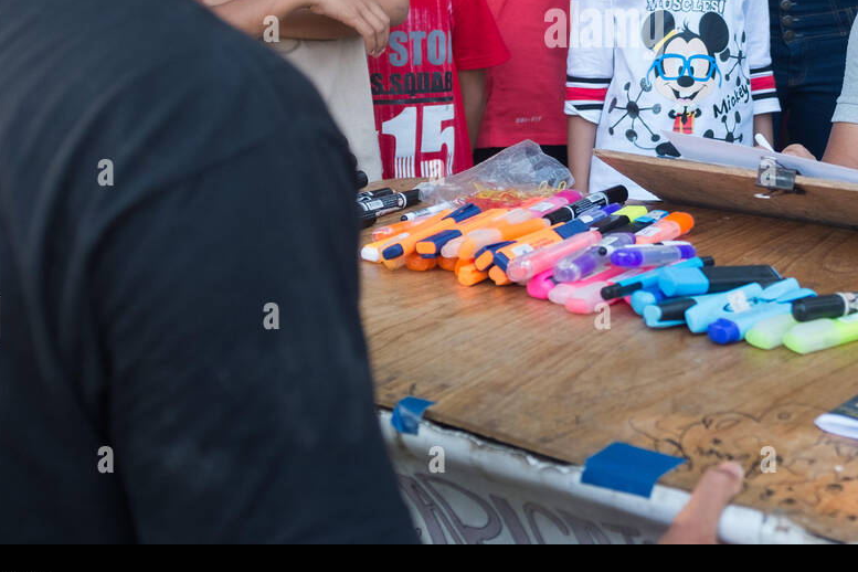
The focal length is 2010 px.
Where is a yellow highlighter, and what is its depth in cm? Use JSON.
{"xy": [844, 329], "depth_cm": 173.4}
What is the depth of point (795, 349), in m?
1.719
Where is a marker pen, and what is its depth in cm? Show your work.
Location: (597, 289)
Edge pixels: (551, 299), (698, 260)
Apparent size = sqrt((698 - 551)^2 + (299 - 260)^2) = 152 px
Real size: about 13.9 cm
Distance from the camera = focal length * real size / apparent size = 2010 * 13.9 / 152 = 183.8 cm
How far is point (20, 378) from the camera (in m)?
1.222
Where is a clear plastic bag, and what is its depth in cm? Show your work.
Location: (502, 179)
Edge pixels: (421, 193), (569, 169)
Apparent size = sqrt((569 - 421)^2 + (193 - 169)^2) = 150 px
Real size: about 16.6 cm
Distance from the camera = focal length * real size / apparent size = 2010 * 16.6 / 150 = 222.4 cm
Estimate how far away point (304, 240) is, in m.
1.224
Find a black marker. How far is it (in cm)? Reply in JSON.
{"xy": [849, 303], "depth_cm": 177.4}
